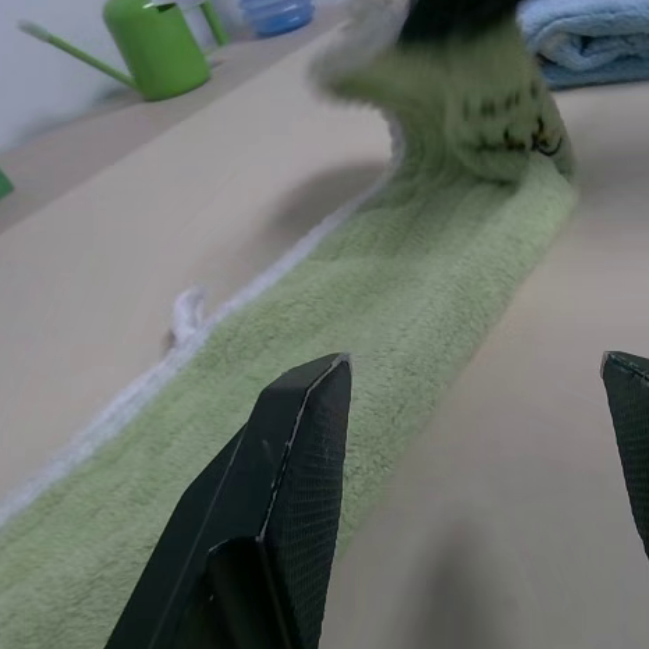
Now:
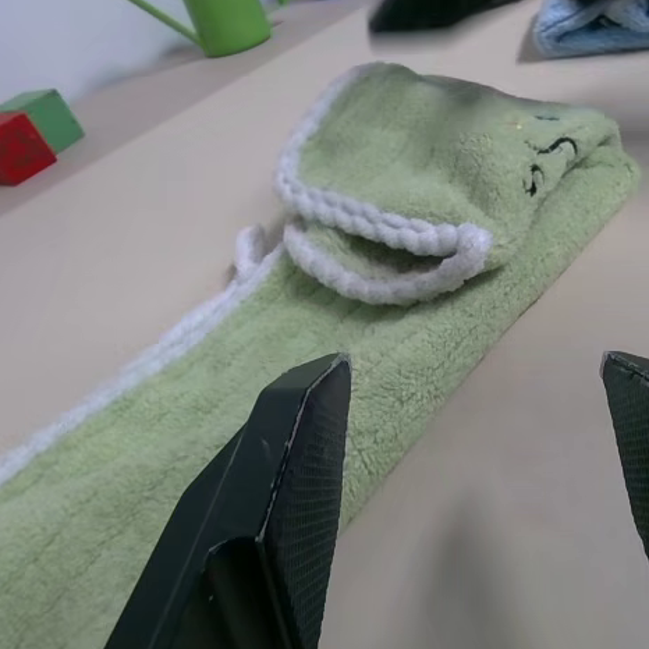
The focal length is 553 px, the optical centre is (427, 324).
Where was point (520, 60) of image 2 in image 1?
hidden
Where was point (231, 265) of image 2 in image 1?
[169, 332]
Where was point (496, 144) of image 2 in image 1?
moved
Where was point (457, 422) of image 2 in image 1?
[413, 498]
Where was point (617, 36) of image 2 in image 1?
[554, 74]
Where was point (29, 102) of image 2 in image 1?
out of view
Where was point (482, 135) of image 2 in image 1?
moved
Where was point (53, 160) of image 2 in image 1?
out of view
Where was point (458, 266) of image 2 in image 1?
moved
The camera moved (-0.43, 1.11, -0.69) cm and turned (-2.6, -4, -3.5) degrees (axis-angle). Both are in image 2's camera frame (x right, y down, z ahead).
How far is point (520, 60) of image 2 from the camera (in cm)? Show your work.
Match in image 1: hidden, so can't triangulate
Depth by eye ≈ 34.4 cm
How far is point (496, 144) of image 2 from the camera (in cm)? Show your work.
Match in image 1: it moved, so can't triangulate
Depth by eye ≈ 18.7 cm
